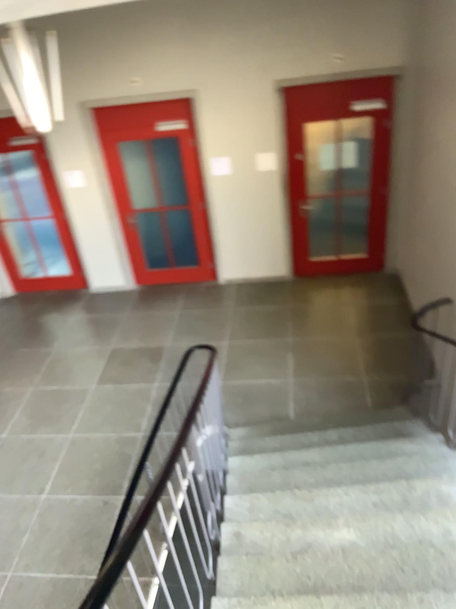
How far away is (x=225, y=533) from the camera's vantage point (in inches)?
110

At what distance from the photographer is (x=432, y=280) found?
4816 mm

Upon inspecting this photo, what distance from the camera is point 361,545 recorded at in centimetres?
260

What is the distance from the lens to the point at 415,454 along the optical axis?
3643 millimetres

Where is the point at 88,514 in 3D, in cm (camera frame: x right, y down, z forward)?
(-114, 170, 412)

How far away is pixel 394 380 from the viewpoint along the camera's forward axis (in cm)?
493

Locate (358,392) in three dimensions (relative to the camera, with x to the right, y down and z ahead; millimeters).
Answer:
(1239, 856, 4887)

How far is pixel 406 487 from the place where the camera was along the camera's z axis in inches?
125

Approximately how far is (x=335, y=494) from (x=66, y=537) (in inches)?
85.5

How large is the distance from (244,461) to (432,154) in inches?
129

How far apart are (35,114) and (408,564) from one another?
3726 millimetres

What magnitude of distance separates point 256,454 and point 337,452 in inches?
23.7

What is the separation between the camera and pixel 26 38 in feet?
11.6

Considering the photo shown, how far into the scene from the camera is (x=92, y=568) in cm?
374

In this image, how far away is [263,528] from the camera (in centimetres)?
282

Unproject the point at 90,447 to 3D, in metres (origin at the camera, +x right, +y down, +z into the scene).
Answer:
(-1.28, 1.34, 4.74)
